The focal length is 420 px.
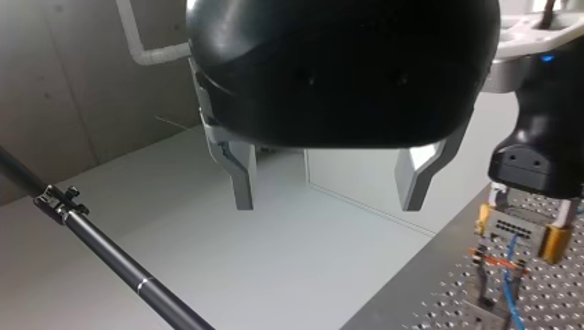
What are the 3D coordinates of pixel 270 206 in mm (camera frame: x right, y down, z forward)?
(-114, 149, 1900)

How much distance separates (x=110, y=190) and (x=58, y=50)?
0.746 m

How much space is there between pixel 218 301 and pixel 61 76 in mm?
1507

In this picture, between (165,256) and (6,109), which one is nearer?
(165,256)

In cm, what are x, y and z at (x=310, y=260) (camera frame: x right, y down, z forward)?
(5.6, 32.4, 156.6)

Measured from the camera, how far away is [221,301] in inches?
56.20

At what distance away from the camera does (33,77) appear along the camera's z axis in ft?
6.748

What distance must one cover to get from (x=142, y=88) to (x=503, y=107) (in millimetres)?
1996

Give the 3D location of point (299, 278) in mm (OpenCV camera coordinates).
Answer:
(14, 372, 1490)

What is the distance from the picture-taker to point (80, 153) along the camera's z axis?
2.337 meters

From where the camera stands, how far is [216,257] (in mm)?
1627

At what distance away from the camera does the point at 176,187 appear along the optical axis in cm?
212.7

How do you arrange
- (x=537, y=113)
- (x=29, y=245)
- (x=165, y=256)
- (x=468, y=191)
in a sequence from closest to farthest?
1. (x=537, y=113)
2. (x=468, y=191)
3. (x=165, y=256)
4. (x=29, y=245)

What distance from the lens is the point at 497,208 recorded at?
0.374 m

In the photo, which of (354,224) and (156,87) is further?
(156,87)

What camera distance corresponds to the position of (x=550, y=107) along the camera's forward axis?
0.307 meters

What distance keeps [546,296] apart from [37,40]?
90.96 inches

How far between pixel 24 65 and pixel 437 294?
7.291 feet

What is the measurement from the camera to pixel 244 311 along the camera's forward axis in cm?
138.2

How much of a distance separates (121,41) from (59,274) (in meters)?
1.319

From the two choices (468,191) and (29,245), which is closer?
(468,191)

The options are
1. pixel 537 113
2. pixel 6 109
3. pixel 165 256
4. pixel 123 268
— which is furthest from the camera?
pixel 6 109

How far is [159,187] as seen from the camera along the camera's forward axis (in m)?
2.143
